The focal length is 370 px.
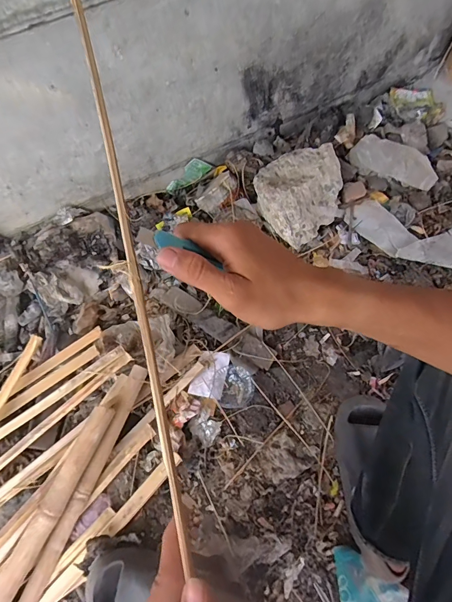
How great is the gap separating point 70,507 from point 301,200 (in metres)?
0.788

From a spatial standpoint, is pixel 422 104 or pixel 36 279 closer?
pixel 36 279

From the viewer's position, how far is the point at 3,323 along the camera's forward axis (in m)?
0.854

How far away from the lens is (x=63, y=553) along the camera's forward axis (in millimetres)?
664

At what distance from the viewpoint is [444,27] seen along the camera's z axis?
91.6cm

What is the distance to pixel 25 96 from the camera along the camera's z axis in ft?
2.109

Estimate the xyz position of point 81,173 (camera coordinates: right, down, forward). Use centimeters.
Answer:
(-32.2, -28.4, 82.2)

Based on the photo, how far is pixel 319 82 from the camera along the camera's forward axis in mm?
902

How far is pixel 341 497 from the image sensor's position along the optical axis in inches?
27.40

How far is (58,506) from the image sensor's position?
26.16 inches

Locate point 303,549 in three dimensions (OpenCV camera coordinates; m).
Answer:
(0.144, 0.459, 0.679)

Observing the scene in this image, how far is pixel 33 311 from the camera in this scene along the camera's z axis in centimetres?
85.6

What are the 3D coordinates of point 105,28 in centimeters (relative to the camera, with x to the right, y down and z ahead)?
(-20.1, -45.4, 61.3)

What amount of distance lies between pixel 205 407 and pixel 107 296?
352 mm

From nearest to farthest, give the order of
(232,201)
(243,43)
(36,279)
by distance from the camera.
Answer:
(243,43)
(36,279)
(232,201)

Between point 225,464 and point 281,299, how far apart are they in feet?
1.801

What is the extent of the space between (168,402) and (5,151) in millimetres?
588

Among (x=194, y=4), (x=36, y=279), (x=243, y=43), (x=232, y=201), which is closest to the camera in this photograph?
(x=194, y=4)

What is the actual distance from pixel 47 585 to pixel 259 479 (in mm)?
417

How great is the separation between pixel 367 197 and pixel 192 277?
2.682 feet

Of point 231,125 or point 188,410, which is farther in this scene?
point 231,125

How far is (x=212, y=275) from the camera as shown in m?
0.273

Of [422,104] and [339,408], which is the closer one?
[339,408]
